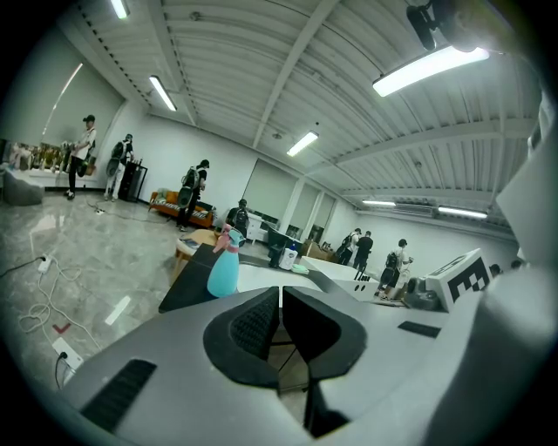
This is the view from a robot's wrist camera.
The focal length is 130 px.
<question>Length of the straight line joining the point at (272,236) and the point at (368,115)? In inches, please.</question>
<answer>135 inches</answer>
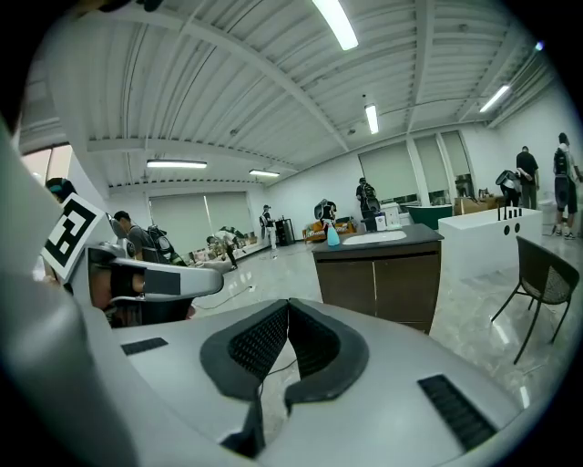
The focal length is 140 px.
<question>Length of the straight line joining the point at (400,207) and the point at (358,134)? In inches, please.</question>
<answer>95 inches</answer>
